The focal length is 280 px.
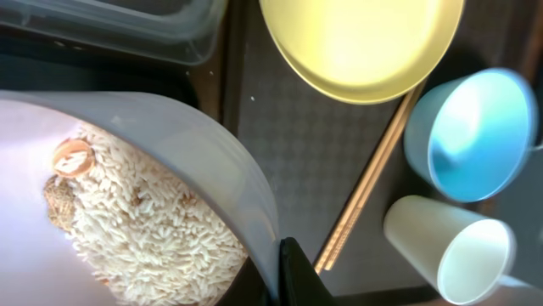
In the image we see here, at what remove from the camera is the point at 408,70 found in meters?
0.25

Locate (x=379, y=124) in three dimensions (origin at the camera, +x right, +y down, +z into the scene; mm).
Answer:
(103, -28, 268)

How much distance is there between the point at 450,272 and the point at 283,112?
8.16 inches

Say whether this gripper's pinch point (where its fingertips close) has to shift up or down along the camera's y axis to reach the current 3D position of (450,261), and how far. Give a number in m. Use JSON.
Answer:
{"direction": "down", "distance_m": 0.064}

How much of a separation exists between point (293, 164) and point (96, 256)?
0.17m

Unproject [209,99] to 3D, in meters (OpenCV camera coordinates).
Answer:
(-0.051, -0.043, 0.220)

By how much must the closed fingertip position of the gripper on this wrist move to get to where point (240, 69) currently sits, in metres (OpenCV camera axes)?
(-0.026, -0.101, 0.126)

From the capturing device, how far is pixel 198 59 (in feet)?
0.69

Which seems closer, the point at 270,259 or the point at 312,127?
the point at 270,259

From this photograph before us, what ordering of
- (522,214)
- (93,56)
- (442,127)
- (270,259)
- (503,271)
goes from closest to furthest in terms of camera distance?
(270,259), (93,56), (503,271), (442,127), (522,214)

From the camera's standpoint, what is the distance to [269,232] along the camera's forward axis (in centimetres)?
8.5

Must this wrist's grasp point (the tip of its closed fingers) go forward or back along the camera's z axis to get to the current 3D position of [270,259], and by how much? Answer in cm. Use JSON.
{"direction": "back", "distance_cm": 2.1}

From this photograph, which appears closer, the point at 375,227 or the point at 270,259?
the point at 270,259

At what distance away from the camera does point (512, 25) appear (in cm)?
28.4

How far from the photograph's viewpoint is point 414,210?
0.27m

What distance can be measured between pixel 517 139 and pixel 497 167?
30 mm

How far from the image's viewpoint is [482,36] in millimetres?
278

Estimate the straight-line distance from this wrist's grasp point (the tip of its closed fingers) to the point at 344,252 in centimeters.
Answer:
22.1

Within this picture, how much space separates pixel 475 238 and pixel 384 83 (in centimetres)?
16.0

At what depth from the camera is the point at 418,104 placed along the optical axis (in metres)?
0.26

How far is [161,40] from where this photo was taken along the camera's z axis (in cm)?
20.0

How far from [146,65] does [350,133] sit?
183 mm

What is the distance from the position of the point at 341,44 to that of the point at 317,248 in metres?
0.20

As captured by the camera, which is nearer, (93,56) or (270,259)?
(270,259)

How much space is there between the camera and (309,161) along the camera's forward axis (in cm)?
25.6

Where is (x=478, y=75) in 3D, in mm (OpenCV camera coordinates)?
(172, -65, 228)

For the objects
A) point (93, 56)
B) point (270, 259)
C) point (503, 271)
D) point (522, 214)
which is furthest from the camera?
point (522, 214)
